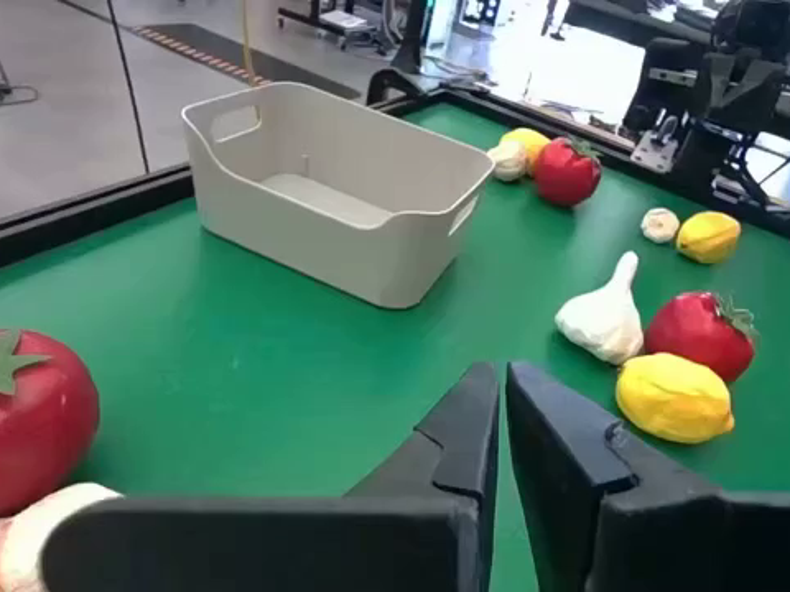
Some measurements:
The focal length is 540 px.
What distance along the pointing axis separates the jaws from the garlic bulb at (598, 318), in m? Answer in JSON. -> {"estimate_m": 0.238}
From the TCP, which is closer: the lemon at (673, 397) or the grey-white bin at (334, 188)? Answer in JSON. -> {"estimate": "lemon"}
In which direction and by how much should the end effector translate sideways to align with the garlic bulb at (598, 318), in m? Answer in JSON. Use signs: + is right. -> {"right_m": 0.088}
